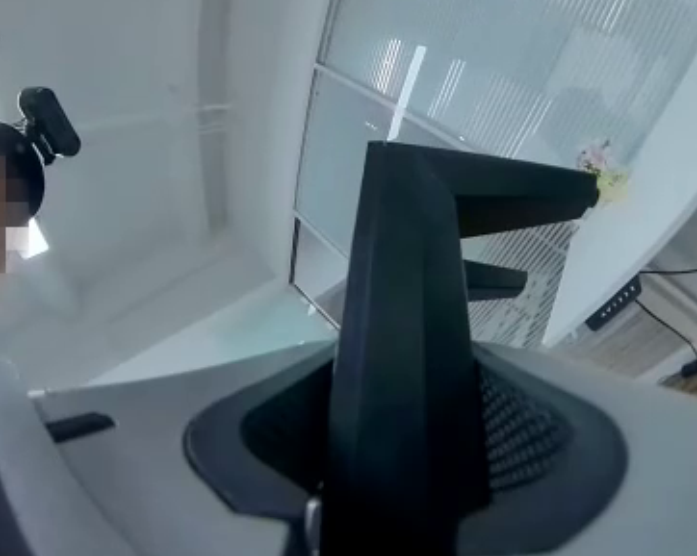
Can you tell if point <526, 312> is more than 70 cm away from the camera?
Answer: yes
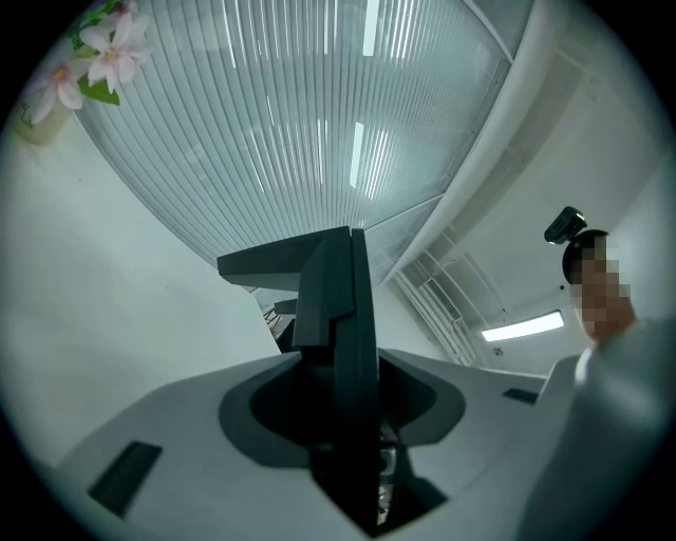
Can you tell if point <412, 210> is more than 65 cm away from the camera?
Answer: yes
